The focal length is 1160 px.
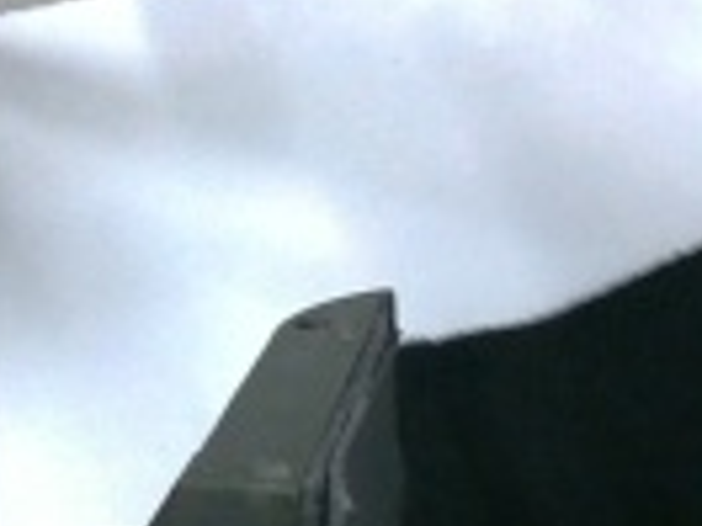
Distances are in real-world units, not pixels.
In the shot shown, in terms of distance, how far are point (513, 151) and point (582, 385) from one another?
1.65 inches

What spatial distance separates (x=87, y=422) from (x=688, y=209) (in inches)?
3.35

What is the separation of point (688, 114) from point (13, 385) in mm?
102

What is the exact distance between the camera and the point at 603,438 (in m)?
0.137

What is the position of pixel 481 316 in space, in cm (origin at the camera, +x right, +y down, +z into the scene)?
(1.7, 0.7, 15.0)

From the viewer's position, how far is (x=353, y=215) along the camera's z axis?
16.6 cm

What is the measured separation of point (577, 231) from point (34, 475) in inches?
3.03

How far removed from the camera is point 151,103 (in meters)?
0.185

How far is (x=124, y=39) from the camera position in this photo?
19.4 cm

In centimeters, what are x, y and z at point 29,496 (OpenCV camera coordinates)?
(-3.8, 2.9, 14.7)

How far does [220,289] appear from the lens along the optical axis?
162mm

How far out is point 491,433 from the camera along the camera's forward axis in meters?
0.140

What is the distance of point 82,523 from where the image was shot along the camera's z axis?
0.139 meters

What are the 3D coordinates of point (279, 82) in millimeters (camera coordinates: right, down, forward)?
(-10, -28, 184)

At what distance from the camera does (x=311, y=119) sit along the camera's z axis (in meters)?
0.179

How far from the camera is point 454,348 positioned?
14.7cm

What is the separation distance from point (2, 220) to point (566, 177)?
8.1cm
